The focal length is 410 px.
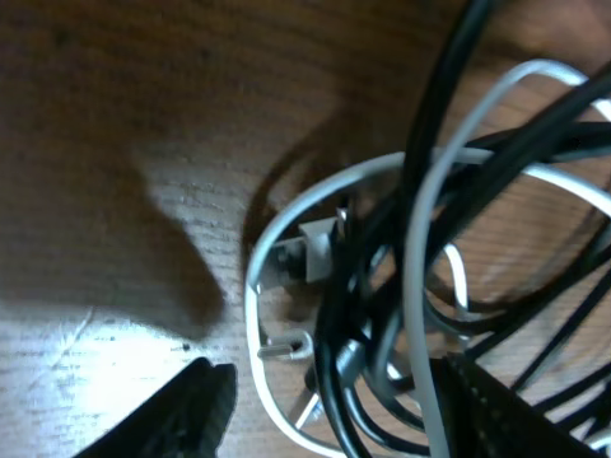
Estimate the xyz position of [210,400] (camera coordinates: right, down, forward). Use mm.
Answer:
(-20, 37, 90)

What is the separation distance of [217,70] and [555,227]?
0.398 feet

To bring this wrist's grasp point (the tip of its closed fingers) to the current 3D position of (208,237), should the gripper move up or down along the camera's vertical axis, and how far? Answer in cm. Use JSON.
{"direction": "up", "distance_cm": 3.2}

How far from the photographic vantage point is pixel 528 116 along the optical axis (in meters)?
0.107

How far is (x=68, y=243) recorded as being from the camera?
0.265 ft

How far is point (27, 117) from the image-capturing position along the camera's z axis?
2.70 inches

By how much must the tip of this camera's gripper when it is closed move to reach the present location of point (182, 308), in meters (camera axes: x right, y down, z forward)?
(-0.033, -0.015, 0.002)

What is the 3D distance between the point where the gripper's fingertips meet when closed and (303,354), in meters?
0.023

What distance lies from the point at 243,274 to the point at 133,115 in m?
0.043

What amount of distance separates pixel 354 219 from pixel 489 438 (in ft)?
0.175

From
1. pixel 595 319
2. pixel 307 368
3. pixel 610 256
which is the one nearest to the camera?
pixel 307 368

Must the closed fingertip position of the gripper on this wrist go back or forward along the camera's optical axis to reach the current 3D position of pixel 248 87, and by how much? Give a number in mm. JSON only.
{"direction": "back", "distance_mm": 17}

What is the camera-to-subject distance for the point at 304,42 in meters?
0.078

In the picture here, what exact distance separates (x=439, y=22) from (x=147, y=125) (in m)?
0.063

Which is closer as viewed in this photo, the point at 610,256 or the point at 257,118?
the point at 257,118

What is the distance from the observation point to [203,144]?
8.1 cm

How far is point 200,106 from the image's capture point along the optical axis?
0.253 feet

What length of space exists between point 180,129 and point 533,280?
0.133 meters

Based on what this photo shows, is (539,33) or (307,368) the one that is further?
(307,368)

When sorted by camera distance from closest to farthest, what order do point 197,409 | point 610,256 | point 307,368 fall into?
point 197,409, point 307,368, point 610,256

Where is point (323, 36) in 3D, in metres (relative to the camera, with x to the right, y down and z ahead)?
(0.004, -0.037, 0.079)

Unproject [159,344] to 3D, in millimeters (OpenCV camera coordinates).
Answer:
(-35, 27, 100)

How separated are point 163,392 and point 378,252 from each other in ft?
0.166

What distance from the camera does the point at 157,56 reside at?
2.78 inches

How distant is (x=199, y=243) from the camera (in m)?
0.091

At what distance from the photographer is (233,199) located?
0.089 metres
